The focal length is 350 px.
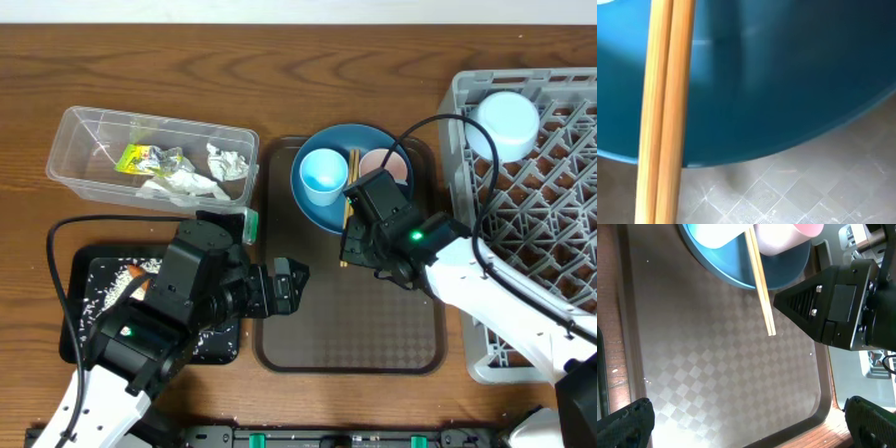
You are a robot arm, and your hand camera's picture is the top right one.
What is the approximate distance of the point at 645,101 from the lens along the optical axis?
107 mm

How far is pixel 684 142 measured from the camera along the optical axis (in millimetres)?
106

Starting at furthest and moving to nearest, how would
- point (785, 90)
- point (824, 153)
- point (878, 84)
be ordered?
point (824, 153) → point (785, 90) → point (878, 84)

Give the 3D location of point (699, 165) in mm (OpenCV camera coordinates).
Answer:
(-14, 16, 105)

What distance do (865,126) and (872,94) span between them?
0.051 metres

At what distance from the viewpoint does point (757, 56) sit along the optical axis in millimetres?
147

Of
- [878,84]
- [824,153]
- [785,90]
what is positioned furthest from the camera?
[824,153]

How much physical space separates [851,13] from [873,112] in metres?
0.041

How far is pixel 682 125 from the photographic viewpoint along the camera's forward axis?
105 millimetres

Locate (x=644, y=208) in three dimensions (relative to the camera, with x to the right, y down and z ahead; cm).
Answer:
(-3.0, 2.9, 10.1)

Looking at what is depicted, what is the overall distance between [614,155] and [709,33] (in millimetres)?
67

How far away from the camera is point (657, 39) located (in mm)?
108

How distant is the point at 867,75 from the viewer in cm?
10.7

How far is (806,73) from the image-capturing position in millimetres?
130

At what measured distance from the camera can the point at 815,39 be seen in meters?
0.136

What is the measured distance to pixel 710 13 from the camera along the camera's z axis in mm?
150

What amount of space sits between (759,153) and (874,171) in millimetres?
66

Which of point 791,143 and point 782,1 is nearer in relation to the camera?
point 791,143

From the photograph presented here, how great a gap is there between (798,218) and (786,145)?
65 millimetres

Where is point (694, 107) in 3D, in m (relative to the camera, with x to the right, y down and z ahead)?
(-0.021, -0.002, 0.139)
